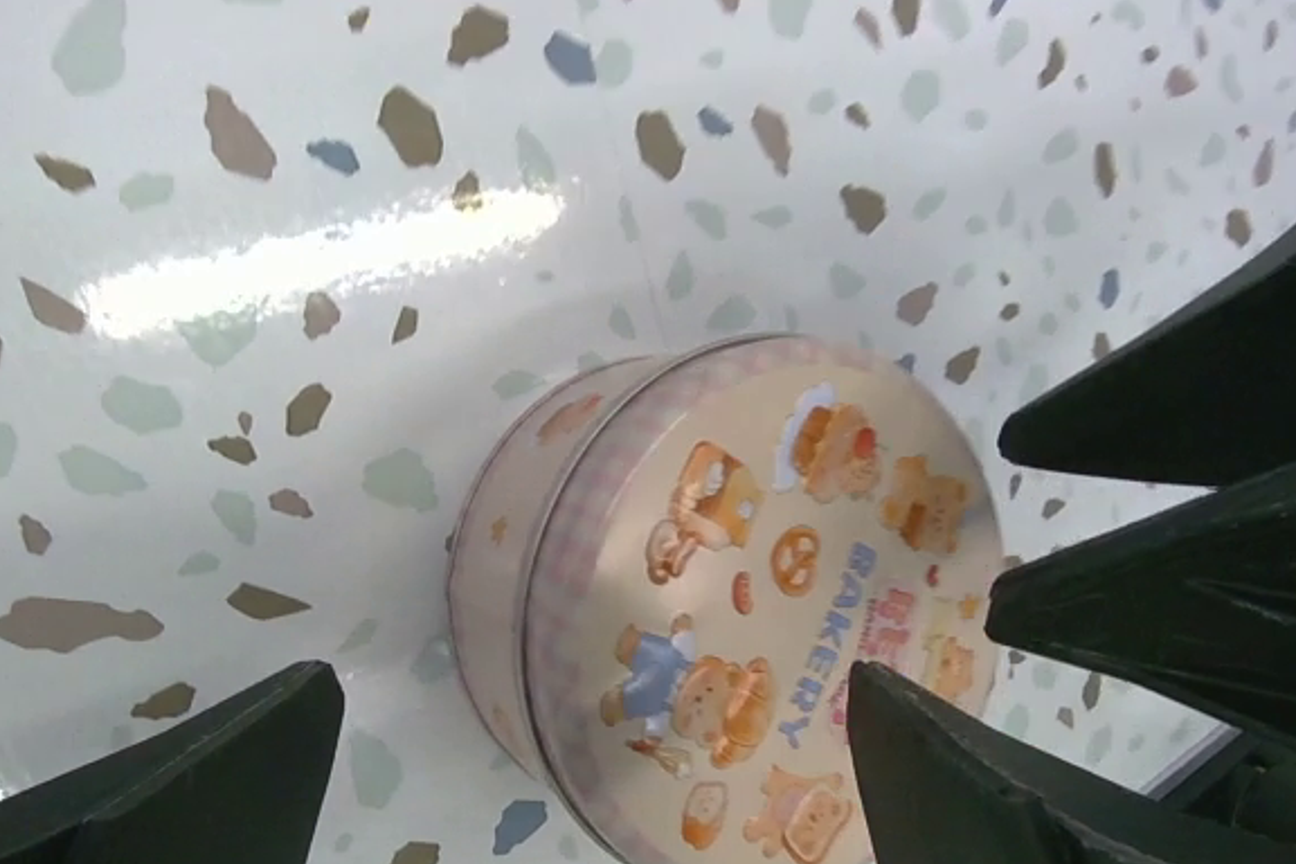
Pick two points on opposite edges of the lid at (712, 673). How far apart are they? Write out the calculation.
Real size ≈ 12.6 cm
Edge pixels: (595, 829), (924, 392)
Apparent size = √((924 - 595)² + (829 - 392)²) = 547 px
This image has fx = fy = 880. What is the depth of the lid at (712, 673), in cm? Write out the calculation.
Depth = focal length · real size / apparent size = 880 · 12.6 / 547 = 20.3 cm
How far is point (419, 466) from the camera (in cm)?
22.5
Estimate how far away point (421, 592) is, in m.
0.228
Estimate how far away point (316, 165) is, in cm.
20.6
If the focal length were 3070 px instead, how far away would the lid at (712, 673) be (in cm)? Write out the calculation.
Depth = focal length · real size / apparent size = 3070 · 12.6 / 547 = 70.7 cm
